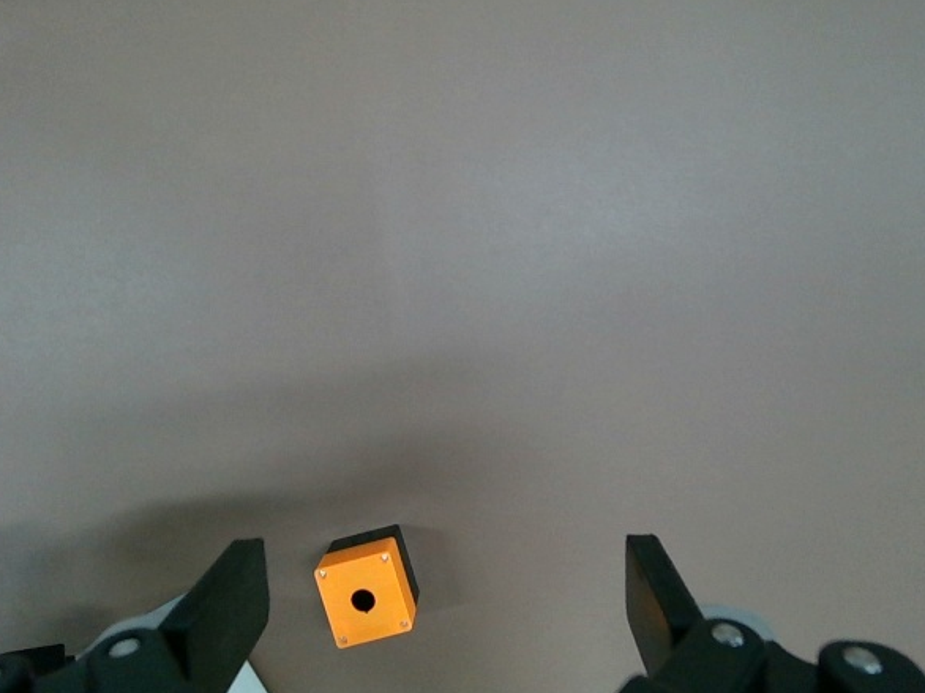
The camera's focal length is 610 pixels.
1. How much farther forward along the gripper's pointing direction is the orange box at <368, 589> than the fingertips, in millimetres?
Approx. 365 millimetres
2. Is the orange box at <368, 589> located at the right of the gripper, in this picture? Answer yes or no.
No
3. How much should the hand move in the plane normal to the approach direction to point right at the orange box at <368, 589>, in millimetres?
Left: 93 millimetres / down: 226 millimetres
